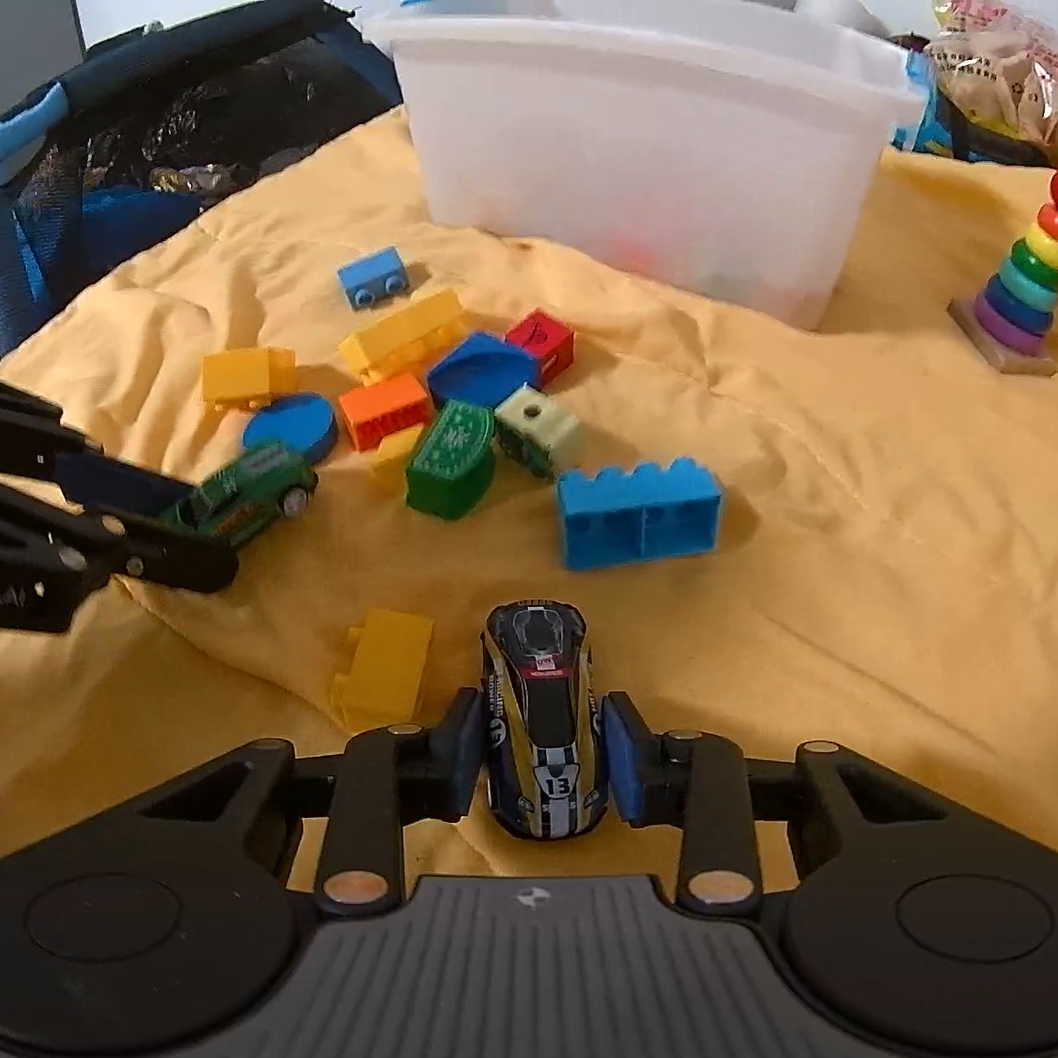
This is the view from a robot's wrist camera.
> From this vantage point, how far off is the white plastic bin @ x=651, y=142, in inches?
8.2 in
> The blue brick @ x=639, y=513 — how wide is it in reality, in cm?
2.8 cm
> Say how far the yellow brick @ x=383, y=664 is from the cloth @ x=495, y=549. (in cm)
5.1 cm
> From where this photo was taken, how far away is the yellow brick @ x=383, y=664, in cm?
16.0 cm
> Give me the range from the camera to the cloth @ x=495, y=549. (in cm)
19.0 cm
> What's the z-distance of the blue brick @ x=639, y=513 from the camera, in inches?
7.0 in
